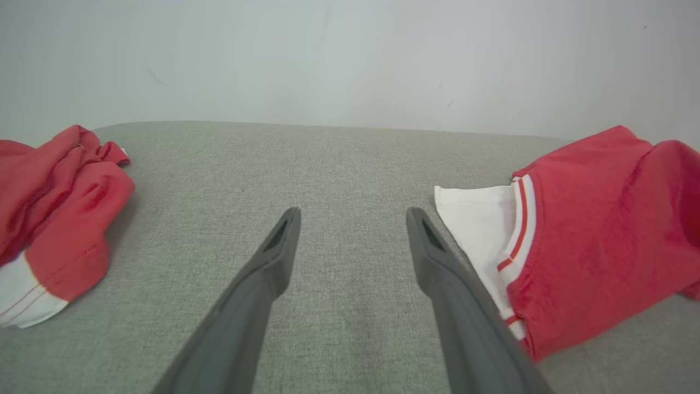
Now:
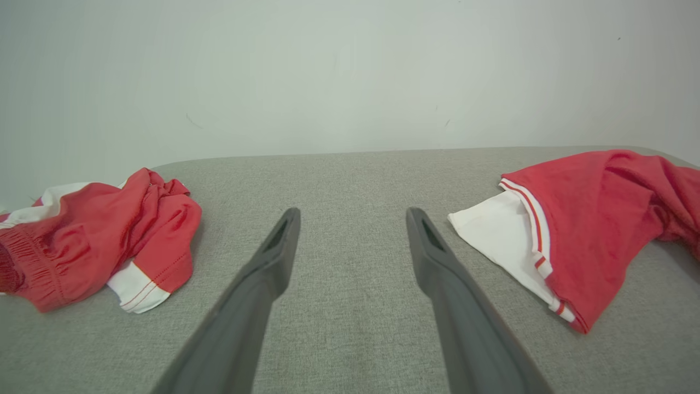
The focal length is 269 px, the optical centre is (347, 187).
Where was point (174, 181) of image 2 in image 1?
[110, 145]
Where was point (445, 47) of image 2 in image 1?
[458, 13]
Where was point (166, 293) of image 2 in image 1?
[62, 302]
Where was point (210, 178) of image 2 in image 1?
[162, 144]
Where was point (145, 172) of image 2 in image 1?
[75, 130]
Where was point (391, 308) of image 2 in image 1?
[379, 343]
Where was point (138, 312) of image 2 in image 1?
[20, 326]
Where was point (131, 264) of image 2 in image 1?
[21, 255]
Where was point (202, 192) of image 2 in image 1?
[147, 160]
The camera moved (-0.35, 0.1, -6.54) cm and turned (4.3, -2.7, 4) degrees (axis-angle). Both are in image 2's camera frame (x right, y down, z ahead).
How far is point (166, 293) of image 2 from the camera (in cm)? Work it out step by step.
In image 1: (62, 302)
Lens distortion: too large to triangulate
Depth ≈ 20.4 cm
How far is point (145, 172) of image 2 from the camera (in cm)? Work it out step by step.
In image 1: (75, 130)
Lens distortion: too large to triangulate
Depth ≈ 33.3 cm
